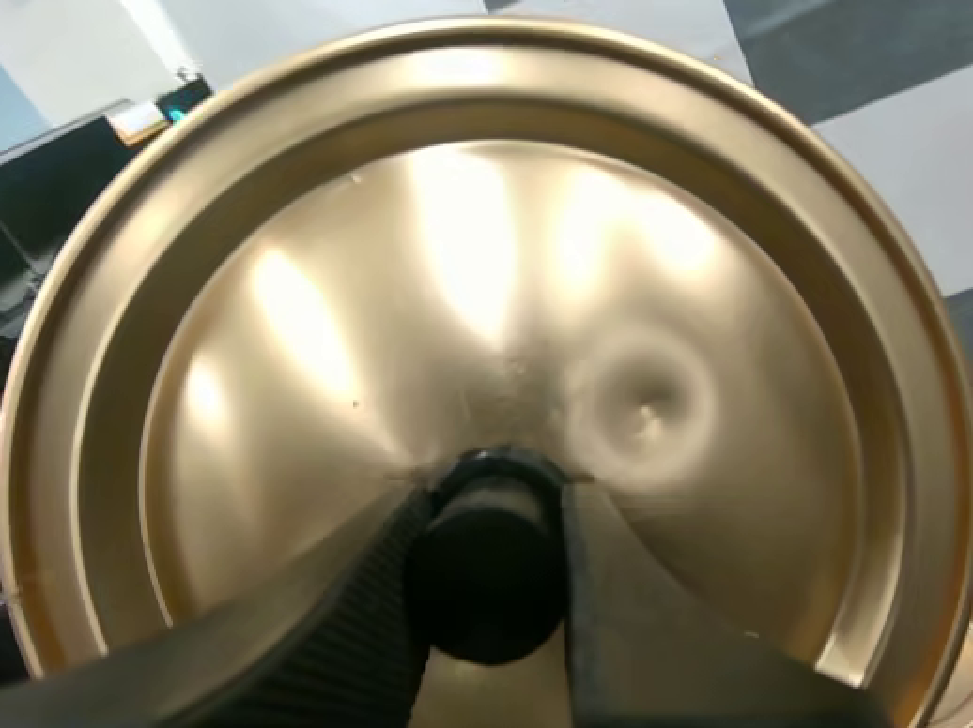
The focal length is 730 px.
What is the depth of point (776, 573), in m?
0.148
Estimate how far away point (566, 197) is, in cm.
14.8
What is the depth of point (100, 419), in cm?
14.2
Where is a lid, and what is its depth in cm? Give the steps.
Location: (436, 241)
Opposite edges: (27, 327), (971, 398)
Size in the image = √((971 - 27)² + (398 - 327)²) = 947 px
True size ≈ 18.3 cm
Depth = focal length × true size / size in the image = 730 × 18.3 / 947 = 14.1 cm
